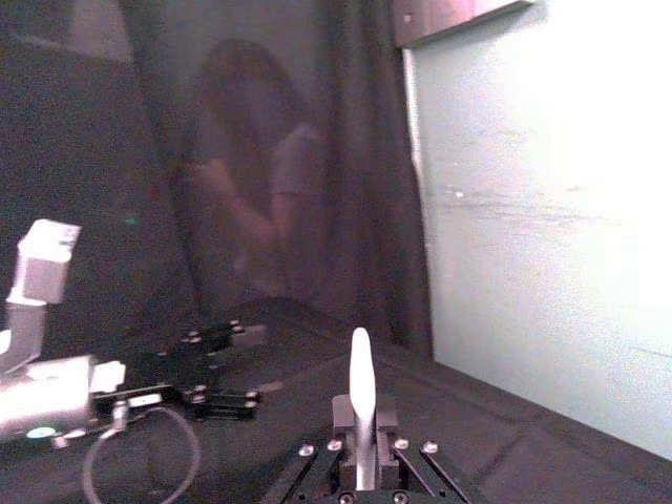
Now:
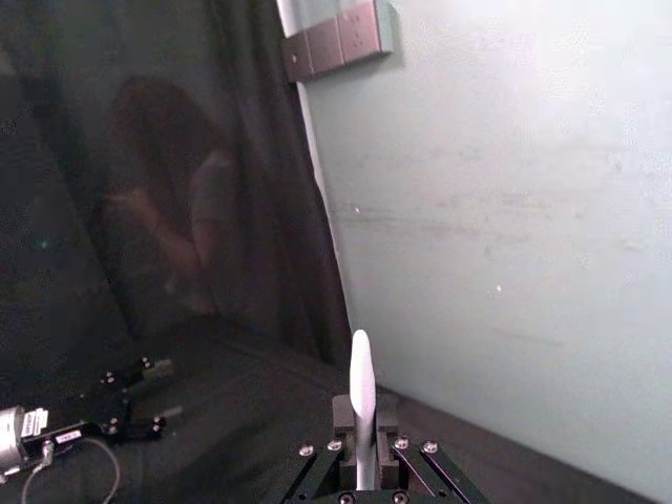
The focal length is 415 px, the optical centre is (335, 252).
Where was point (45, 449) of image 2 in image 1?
[118, 412]
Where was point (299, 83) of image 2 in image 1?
[406, 50]
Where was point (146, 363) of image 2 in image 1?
[235, 327]
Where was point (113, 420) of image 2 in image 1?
[199, 387]
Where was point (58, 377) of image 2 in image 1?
[123, 345]
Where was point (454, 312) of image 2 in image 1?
[573, 319]
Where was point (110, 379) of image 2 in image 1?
[195, 339]
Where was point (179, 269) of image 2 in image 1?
[256, 244]
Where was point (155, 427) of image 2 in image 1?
[249, 404]
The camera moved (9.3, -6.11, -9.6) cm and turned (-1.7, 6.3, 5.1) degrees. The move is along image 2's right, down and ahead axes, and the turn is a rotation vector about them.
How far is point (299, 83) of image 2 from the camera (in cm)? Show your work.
Match in image 1: (406, 50)
Lens distortion: small
Without the rotation = (406, 50) rotated by (1.7, -6.3, -5.1) degrees = (342, 33)
Disparity in y = 33 - 83 = -50 px
Pixels from centre = 33 - 252 = -219 px
Depth = (focal length × move down - pixels from centre × move ahead) / disparity = (415 × (-6.11) - (-219) × (-9.6)) / (-50) = (-2535.65 - 2102.4) / (-50) = -4638.05 / (-50) = 92.8 cm
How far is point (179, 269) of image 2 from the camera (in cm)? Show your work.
Match in image 1: (256, 244)
Lens distortion: small
Without the rotation = (256, 244) rotated by (1.7, -6.3, -5.1) degrees = (207, 241)
Disparity in x = 207 - 179 = 28 px
Pixels from centre = 207 - 335 = -128 px
Depth = (focal length × move right - pixels from centre × move ahead) / disparity = (415 × 9.3 - (-128) × (-9.6)) / 28 = (3859.5 - 1228.8) / 28 = 2630.7 / 28 = 94.0 cm
